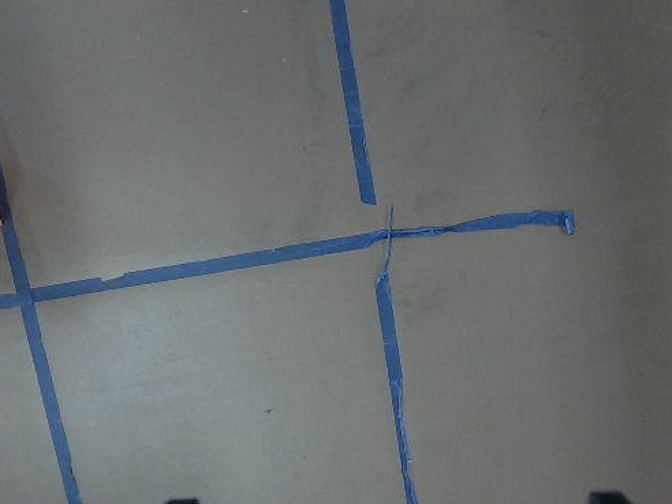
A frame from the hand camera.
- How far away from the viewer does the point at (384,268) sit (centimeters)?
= 43.8
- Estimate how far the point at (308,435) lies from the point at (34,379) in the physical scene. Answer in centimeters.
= 19.8
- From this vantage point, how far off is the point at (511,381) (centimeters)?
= 44.7
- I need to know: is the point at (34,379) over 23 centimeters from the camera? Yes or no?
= Yes.
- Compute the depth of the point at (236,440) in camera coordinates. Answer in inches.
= 17.8
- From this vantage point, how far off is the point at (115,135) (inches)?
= 16.8
